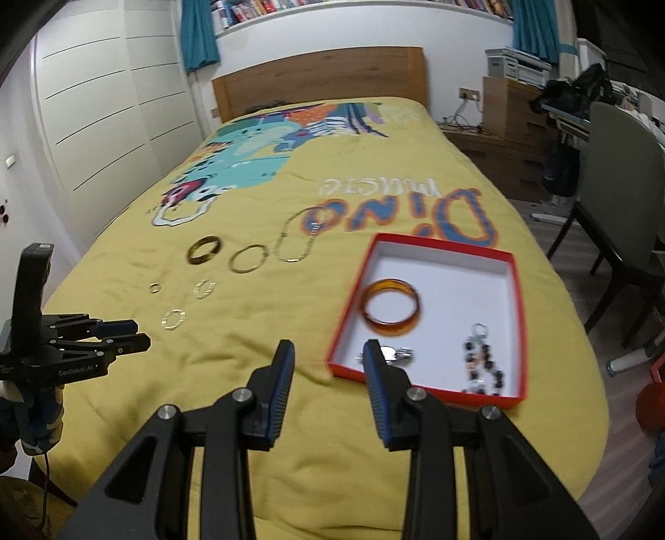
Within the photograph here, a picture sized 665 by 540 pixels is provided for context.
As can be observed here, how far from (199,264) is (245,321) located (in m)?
0.184

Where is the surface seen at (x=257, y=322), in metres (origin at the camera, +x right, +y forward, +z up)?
(-0.090, 0.312, -0.053)

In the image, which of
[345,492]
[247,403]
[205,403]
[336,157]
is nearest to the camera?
[247,403]

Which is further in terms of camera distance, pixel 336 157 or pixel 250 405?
pixel 336 157

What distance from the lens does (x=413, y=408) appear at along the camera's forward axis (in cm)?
7.0

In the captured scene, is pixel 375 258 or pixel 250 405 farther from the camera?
pixel 375 258

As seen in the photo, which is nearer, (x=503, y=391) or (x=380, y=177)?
(x=503, y=391)

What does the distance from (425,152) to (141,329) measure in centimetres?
89.5

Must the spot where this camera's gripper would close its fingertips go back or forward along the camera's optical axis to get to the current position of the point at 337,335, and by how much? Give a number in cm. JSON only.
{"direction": "forward", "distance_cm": 13.0}

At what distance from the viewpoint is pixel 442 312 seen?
11.41 inches

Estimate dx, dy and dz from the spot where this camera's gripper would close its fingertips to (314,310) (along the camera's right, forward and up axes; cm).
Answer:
(-1.9, 18.7, -0.2)

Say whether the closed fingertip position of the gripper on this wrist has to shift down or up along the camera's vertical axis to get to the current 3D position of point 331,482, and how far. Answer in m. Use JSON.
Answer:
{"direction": "down", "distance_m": 0.141}

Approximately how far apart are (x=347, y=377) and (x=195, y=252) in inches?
15.01

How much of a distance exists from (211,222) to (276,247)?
0.224 metres

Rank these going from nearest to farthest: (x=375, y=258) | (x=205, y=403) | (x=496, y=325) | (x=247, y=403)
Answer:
1. (x=247, y=403)
2. (x=205, y=403)
3. (x=496, y=325)
4. (x=375, y=258)

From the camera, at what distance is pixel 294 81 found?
138.4cm

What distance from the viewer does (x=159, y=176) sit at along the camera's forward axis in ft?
4.518

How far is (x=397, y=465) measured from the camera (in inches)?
6.96

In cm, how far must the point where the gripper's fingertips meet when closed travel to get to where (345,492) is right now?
15.1

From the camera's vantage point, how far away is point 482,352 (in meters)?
0.240

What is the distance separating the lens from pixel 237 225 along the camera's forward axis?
494 mm

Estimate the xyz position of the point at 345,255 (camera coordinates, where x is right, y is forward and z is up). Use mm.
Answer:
(25, 383, 37)

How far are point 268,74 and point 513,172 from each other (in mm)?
1832

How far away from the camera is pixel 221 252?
17.24 inches

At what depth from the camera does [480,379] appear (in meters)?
0.219

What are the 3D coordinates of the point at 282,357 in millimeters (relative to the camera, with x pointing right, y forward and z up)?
(-19, 100, -32)

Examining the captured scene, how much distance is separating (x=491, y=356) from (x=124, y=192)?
1.770 m
